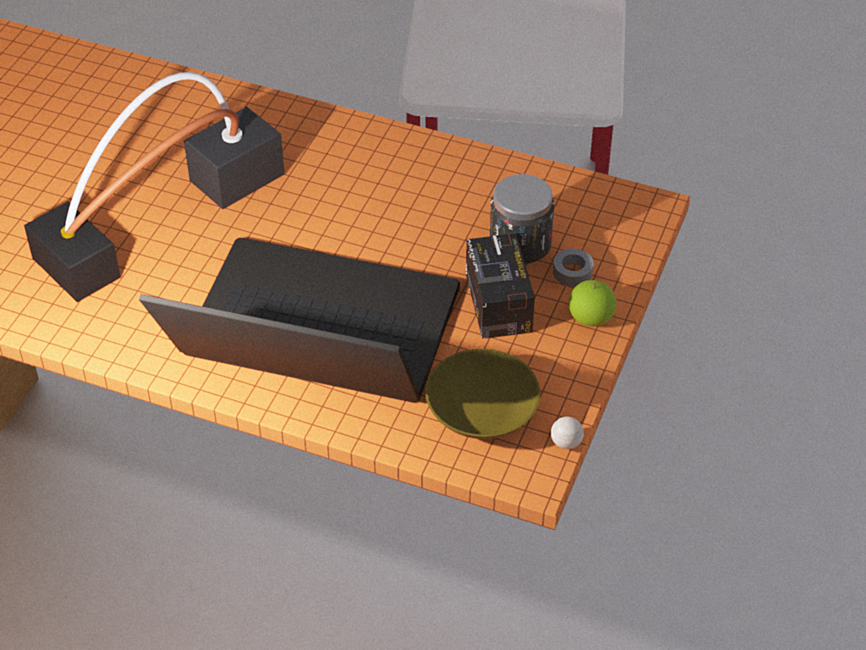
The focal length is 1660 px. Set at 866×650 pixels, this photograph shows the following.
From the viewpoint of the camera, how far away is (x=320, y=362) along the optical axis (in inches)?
80.07

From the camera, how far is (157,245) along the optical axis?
7.526ft

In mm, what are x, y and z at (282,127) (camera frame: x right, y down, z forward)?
(-223, -292, 2462)

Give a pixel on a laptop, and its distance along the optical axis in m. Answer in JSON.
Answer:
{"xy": [319, 305], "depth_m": 2.200}

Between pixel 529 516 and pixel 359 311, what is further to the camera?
pixel 359 311

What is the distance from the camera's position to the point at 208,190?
7.693ft

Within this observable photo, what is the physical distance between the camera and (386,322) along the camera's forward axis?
2179mm

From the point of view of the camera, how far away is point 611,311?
2162mm

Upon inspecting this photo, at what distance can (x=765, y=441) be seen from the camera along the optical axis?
3265 millimetres

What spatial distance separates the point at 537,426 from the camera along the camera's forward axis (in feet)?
6.814

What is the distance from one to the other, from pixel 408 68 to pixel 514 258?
1224 mm

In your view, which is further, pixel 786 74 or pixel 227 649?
pixel 786 74

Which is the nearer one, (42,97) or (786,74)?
(42,97)

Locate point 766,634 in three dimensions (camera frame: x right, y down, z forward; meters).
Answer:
(0.596, 0.552, 2.968)

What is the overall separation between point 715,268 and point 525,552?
856 millimetres

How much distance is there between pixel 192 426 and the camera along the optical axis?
3.291 m

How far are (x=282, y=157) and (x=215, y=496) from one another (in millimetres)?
1008

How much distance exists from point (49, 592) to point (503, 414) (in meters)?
1.285
